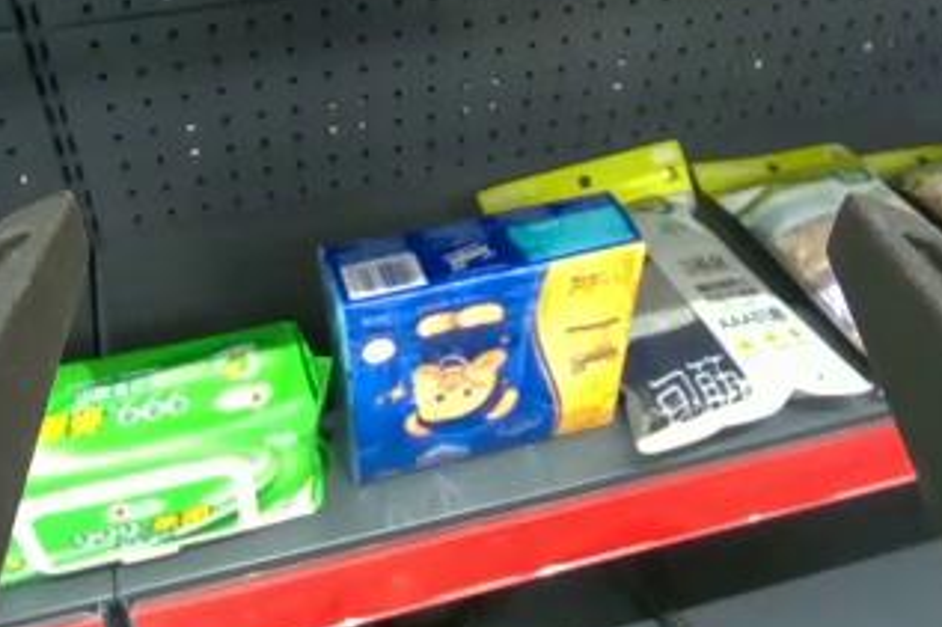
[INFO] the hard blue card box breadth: 15.6 centimetres.
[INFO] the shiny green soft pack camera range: 45.9 centimetres.
